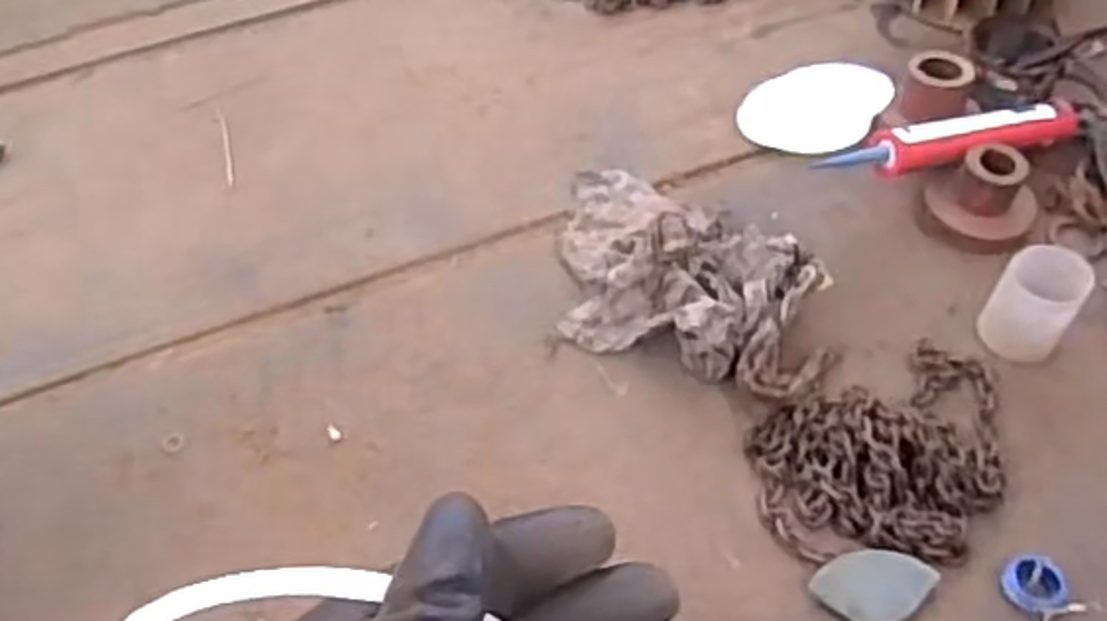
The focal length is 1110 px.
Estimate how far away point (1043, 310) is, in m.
1.109
